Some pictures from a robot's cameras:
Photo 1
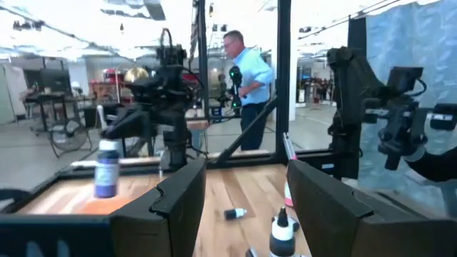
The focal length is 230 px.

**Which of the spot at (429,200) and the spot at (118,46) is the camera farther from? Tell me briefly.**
Farther: the spot at (118,46)

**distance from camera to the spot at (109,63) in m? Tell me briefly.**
4.37 meters, roughly.

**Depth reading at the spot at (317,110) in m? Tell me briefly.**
Roughly 4.75 meters from the viewpoint.

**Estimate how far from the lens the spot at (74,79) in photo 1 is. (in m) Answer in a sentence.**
The camera is 4.38 meters from the spot at (74,79) in photo 1.

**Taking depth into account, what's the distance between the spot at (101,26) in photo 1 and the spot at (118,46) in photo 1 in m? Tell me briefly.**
About 0.46 meters.

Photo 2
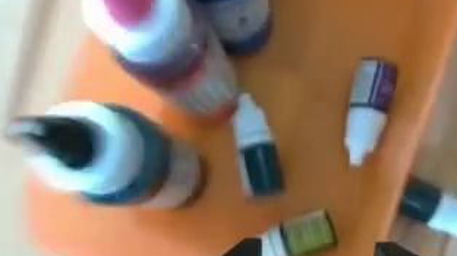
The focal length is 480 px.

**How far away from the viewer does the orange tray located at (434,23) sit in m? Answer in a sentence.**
That's 0.23 meters.

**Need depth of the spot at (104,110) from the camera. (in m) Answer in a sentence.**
The depth is 0.15 meters.

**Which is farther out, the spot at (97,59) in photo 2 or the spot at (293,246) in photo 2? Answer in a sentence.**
The spot at (97,59) in photo 2 is further.

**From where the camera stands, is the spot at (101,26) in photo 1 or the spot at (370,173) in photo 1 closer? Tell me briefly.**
Closer: the spot at (370,173) in photo 1

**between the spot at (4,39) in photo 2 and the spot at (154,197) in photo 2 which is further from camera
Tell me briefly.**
The spot at (4,39) in photo 2.

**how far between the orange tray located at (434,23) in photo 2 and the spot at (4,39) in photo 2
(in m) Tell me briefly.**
approx 0.22 meters

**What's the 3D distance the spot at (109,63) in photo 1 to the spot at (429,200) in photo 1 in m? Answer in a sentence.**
The distance is about 5.16 meters.

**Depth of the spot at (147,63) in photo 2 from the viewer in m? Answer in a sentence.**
The spot at (147,63) in photo 2 sits about 0.16 meters away.

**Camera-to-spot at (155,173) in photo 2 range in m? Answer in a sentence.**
It's 0.17 meters away.

